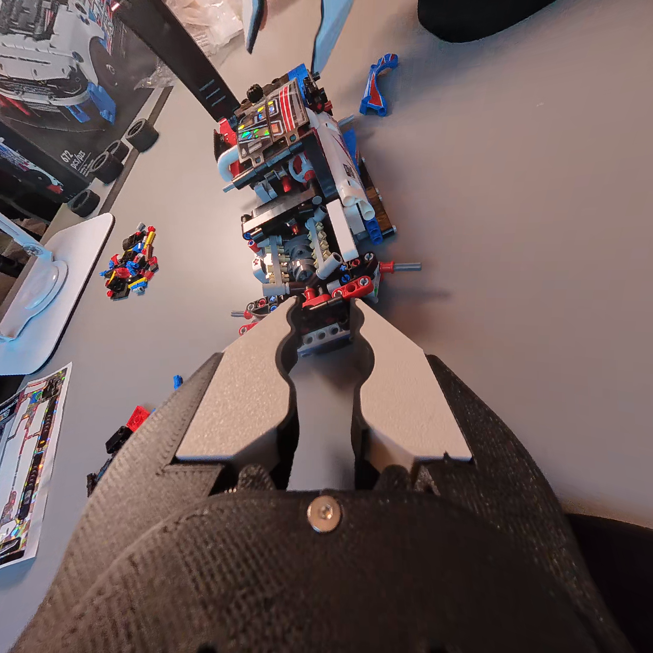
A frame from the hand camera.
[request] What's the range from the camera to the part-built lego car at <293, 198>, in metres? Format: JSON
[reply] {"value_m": 0.167}
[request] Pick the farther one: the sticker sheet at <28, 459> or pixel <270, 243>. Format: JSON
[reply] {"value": "sticker sheet at <28, 459>"}
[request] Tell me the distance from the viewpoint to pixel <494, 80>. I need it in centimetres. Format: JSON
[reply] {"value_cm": 20.5}
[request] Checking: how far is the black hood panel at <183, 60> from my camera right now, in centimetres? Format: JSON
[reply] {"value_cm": 17.5}
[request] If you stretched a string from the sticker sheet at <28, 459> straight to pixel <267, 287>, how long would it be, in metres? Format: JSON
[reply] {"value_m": 0.280}
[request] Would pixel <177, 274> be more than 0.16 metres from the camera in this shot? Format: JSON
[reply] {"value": true}
